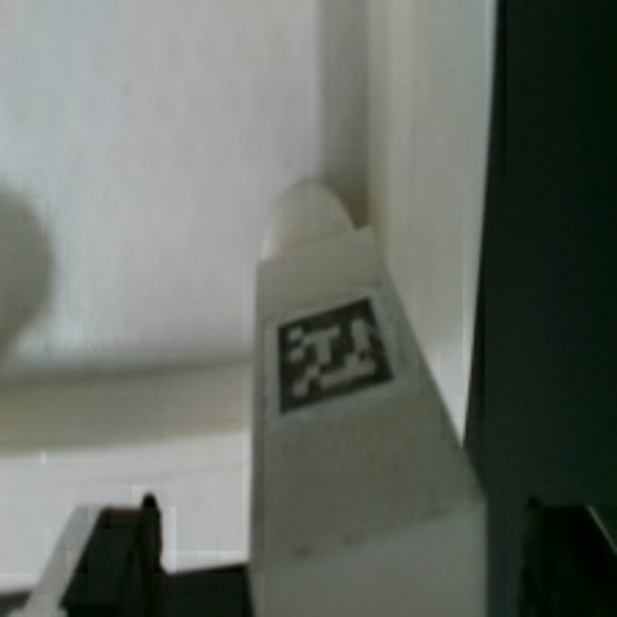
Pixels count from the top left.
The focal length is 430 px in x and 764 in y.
In this image, the depth of pixel (136, 282) is roughly 139 mm.
The camera is separated from the leg at (337, 373) by 80 mm.
The estimated depth of pixel (293, 81) from the camera is 132 mm.
The distance from the leg at (337, 373) to pixel (527, 268) is 107 mm.
Measured from the camera, pixel (20, 229) is 131 mm away.
The segment joining pixel (315, 108) and pixel (136, 282) has a length of 65 mm.
